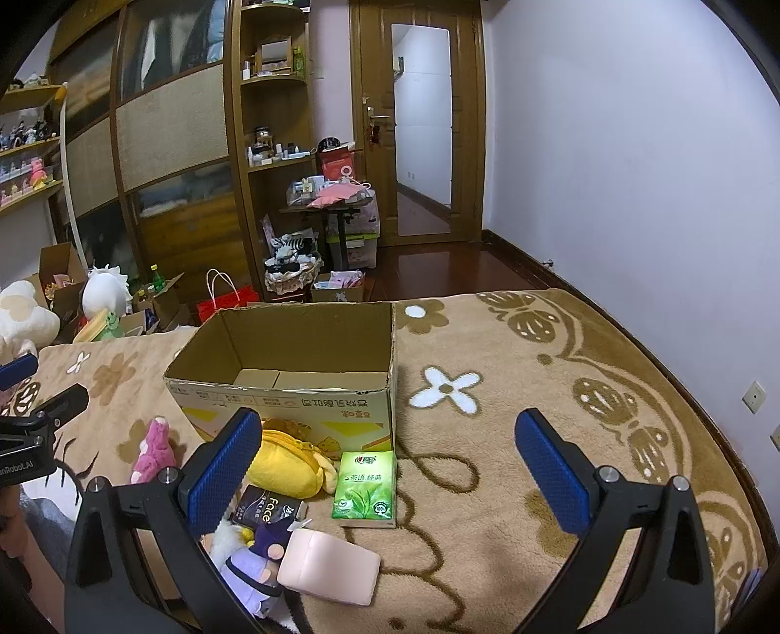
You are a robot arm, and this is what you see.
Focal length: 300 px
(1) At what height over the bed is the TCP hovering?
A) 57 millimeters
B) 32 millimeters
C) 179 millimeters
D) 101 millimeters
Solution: C
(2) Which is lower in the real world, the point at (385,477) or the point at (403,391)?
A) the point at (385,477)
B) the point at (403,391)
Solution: B
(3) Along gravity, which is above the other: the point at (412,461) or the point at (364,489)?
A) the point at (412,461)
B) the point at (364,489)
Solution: B
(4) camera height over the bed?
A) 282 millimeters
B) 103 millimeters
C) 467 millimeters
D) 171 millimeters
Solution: A
